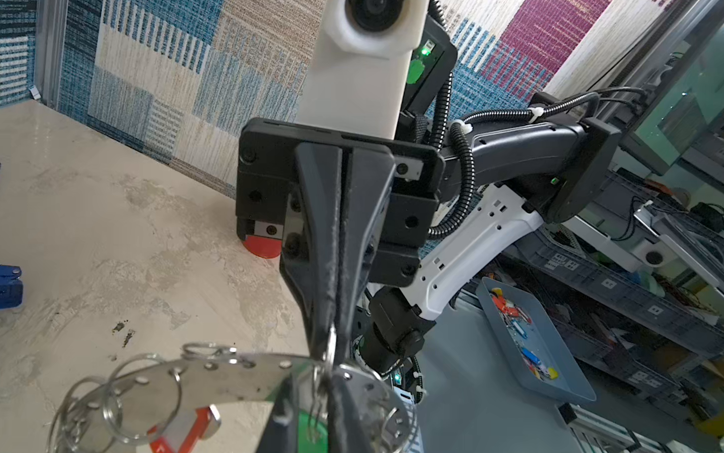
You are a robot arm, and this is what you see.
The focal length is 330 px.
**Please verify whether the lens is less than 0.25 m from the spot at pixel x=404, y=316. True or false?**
False.

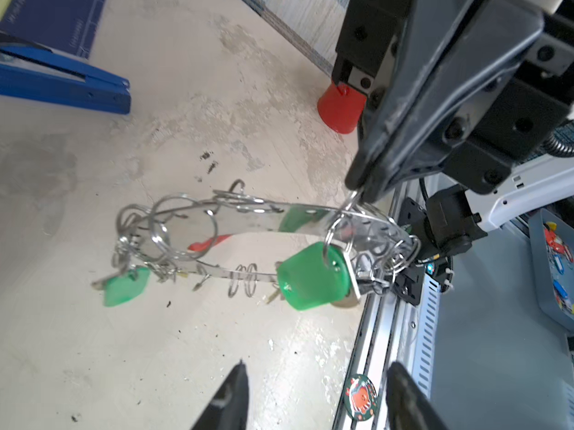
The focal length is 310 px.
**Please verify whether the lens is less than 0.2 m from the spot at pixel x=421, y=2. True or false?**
True.

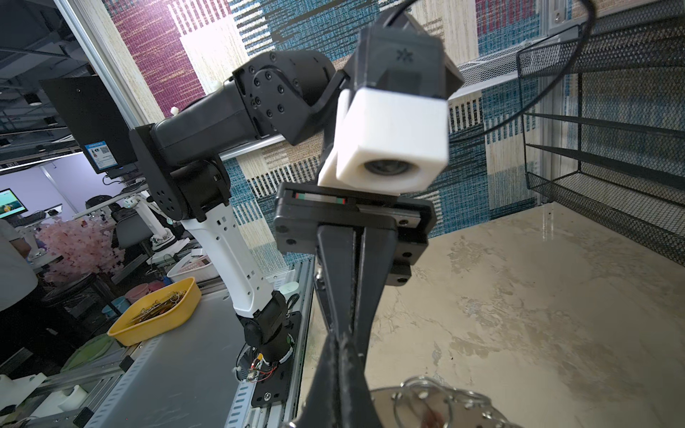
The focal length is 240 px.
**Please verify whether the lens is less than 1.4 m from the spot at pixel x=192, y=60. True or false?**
True.

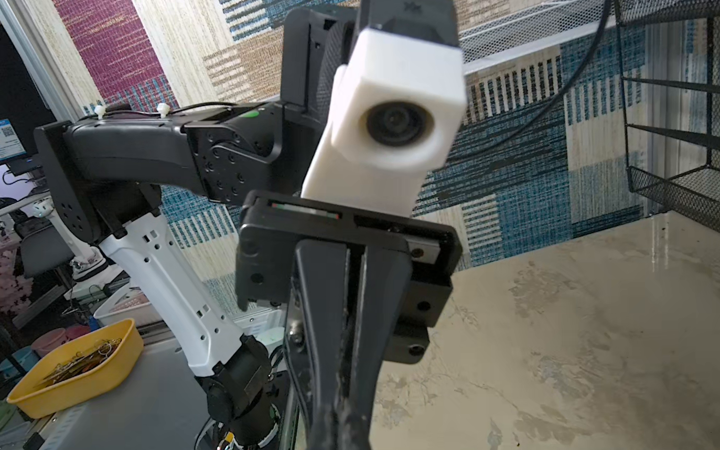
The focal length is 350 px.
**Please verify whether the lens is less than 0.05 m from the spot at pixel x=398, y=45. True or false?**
False.

